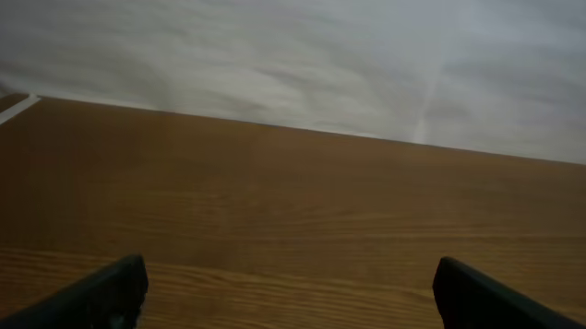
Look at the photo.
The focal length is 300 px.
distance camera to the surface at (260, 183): 45 centimeters
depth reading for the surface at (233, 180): 44 centimeters
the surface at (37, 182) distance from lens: 38 centimeters
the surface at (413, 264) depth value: 34 centimeters
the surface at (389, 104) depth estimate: 61 centimeters
